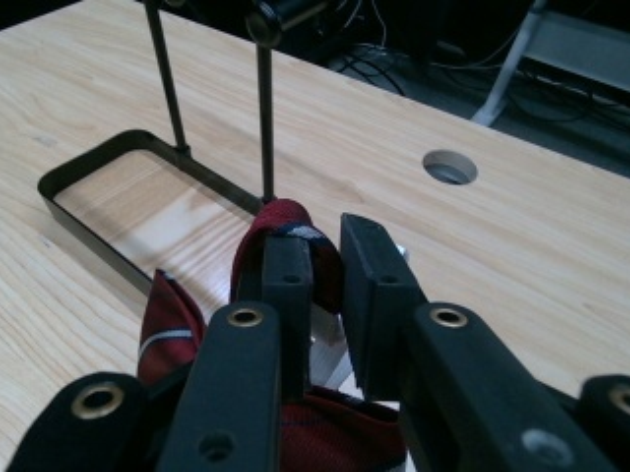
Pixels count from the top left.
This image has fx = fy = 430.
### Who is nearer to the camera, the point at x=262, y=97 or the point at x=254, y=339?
The point at x=254, y=339

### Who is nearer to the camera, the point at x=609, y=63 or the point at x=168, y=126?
The point at x=168, y=126

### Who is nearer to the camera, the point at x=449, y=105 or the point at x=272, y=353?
The point at x=272, y=353

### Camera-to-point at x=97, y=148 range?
Approx. 32.8 cm

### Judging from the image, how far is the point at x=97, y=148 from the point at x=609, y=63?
Approx. 151.4 cm

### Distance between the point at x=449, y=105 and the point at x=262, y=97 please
Approx. 156.5 cm

